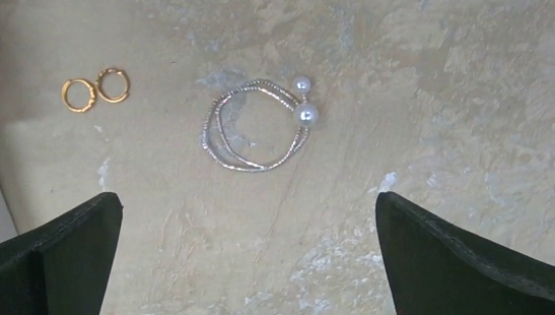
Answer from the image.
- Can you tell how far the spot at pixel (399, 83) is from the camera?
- Maybe 28.8 centimetres.
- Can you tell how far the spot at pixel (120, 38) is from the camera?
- Maybe 26.9 centimetres.
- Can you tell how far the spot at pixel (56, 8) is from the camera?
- Maybe 26.3 centimetres.
